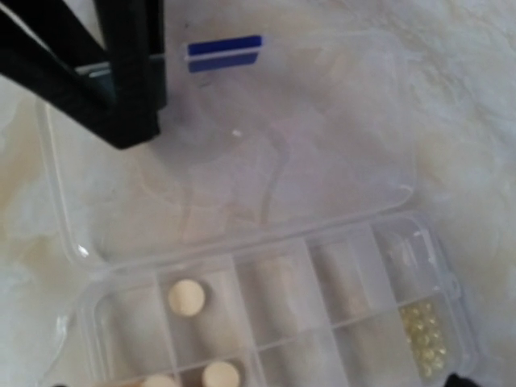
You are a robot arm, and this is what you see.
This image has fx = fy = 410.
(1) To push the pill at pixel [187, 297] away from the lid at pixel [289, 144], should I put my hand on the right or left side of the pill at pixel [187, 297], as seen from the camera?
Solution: right
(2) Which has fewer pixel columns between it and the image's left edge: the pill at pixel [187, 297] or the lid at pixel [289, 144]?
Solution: the pill
